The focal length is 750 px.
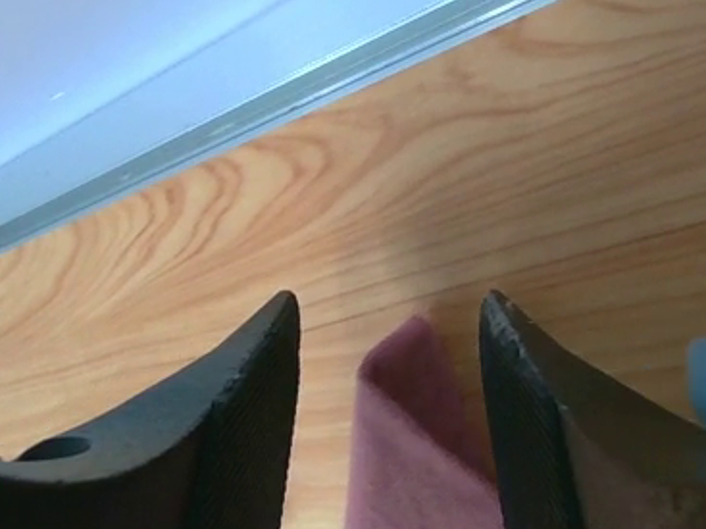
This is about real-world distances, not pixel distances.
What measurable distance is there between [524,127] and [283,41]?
8.0 centimetres

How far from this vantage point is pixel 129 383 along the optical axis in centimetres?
23.0

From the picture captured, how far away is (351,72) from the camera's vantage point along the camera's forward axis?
183 millimetres

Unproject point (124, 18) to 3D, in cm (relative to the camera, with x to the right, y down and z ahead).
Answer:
(-6.0, -6.5, 19.6)

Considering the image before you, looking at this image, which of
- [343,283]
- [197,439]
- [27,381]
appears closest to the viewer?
[197,439]

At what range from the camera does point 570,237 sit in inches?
5.72

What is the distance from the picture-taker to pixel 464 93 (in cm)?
15.7

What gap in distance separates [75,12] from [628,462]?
175mm

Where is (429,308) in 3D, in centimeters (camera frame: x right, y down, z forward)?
(1.7, 1.0, 16.6)

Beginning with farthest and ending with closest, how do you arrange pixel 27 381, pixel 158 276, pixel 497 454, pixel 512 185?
pixel 27 381 → pixel 158 276 → pixel 512 185 → pixel 497 454

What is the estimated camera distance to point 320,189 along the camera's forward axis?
18.2 centimetres

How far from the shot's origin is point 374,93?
170 millimetres

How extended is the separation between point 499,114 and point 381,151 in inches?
1.18

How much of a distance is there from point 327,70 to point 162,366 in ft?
0.32

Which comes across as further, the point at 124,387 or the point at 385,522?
the point at 124,387

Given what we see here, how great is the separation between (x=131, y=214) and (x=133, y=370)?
46mm

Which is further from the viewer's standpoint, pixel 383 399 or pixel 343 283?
pixel 343 283

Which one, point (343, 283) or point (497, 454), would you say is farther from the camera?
point (343, 283)

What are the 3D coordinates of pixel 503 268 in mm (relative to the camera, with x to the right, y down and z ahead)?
(31, 1, 155)

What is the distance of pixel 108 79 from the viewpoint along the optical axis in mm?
230

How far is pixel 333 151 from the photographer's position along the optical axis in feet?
0.58

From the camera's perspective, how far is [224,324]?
0.669 ft

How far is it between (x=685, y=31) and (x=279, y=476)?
0.10 metres
